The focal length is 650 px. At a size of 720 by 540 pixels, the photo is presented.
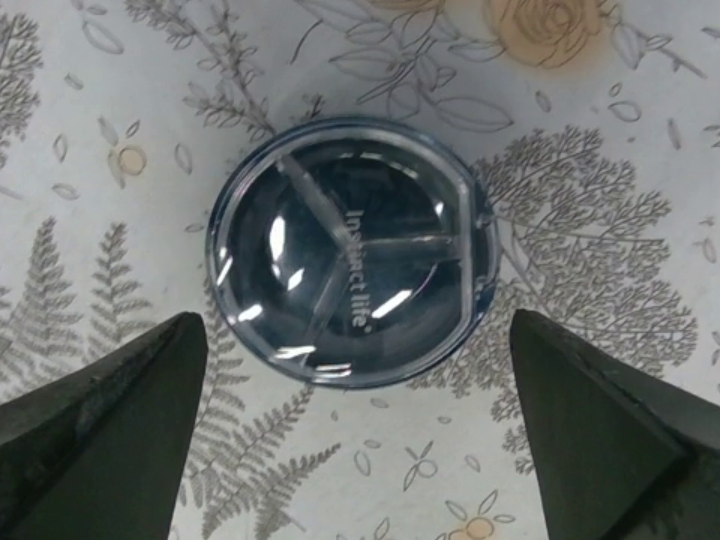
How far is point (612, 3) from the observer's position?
6.23 inches

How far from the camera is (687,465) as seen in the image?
0.07m

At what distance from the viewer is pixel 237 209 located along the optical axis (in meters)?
0.16

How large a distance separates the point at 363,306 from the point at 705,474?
0.372ft

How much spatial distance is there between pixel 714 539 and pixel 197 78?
14.8cm

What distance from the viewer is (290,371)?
0.18 meters

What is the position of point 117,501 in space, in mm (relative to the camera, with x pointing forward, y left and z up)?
(99, 36, -35)

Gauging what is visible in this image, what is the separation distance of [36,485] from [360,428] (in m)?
0.14

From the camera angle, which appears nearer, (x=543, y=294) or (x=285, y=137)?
(x=285, y=137)

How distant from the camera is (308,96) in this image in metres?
0.17

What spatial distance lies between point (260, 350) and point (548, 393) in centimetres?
8.4

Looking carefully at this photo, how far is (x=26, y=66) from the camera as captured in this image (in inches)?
6.48

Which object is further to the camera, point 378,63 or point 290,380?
point 290,380

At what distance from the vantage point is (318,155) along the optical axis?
0.532ft

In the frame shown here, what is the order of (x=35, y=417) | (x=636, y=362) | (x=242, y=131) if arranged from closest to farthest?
(x=35, y=417) < (x=242, y=131) < (x=636, y=362)

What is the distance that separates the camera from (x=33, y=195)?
178mm

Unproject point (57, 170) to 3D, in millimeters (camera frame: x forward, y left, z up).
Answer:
(175, 82, 27)

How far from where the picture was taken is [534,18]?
160 mm

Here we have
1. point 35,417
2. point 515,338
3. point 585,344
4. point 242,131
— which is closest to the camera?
point 35,417

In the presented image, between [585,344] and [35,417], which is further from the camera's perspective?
[585,344]

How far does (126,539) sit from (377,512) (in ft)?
0.43

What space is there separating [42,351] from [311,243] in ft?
0.31

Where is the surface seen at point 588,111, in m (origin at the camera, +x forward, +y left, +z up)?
(0.169, -0.060, 0.042)
